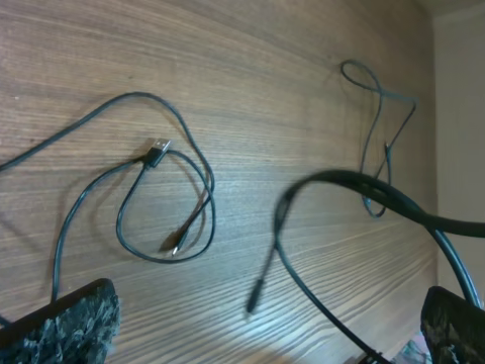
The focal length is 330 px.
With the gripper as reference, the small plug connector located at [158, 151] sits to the left.
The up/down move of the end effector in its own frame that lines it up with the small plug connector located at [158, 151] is 1.3 in down.
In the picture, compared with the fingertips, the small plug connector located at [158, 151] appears higher.
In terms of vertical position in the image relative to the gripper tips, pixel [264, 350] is further down.
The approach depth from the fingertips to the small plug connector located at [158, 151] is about 8.2 in.
